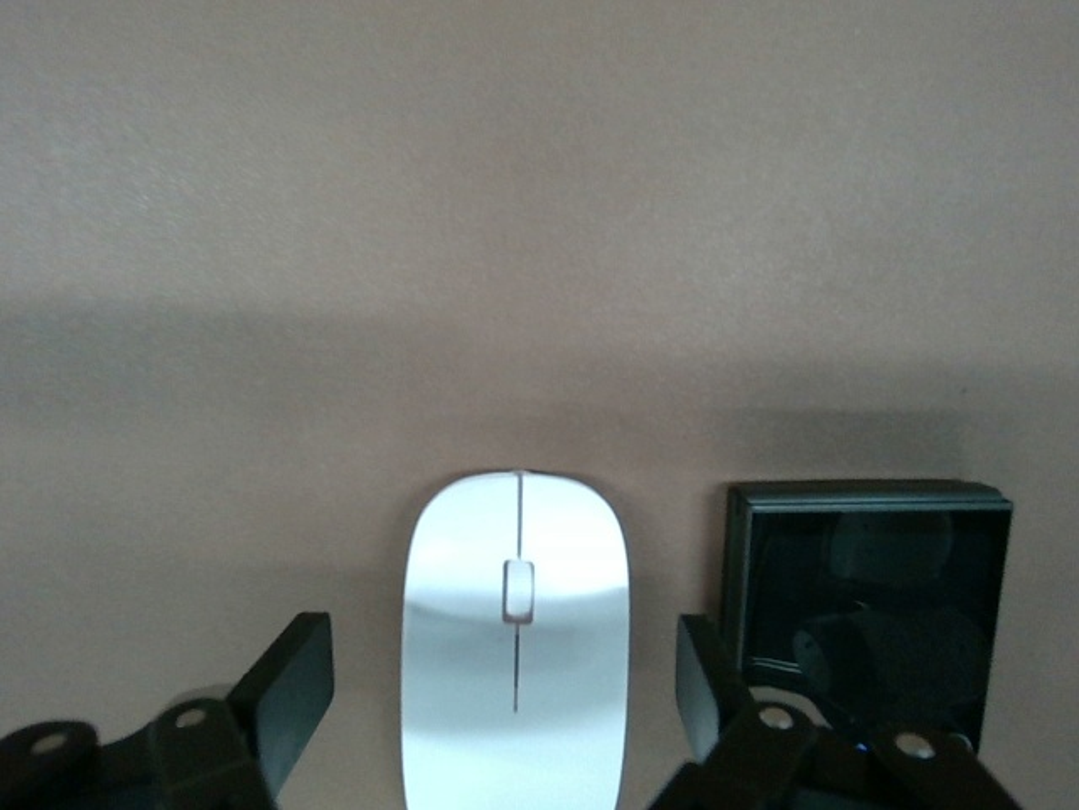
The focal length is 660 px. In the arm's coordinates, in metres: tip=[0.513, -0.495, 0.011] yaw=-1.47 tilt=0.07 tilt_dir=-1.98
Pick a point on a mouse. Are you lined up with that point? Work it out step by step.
Mouse: at (515, 633)
Spot straight below the gripper: (503, 659)
Offset right in the picture ~ 0.003 m
Offset up in the picture ~ 0.010 m
Picture right, in the arm's axes = (cos(yaw), sin(yaw)) = (cos(-1.47), sin(-1.47)) = (0.101, -0.995)
Picture up, in the arm's axes = (-sin(yaw), cos(yaw)) = (0.995, 0.101)
Move = offset right * picture right + offset up * picture up = 0.003 * (0.101, -0.995) + 0.010 * (0.995, 0.101) = (0.010, -0.002) m
Goal = tip + move = (0.513, -0.495) + (0.010, -0.002) = (0.523, -0.497) m
Length of the move = sqrt(0.010**2 + (-0.002)**2) = 0.010 m
Lined up (within 0.02 m)? 0.010 < 0.02, so yes
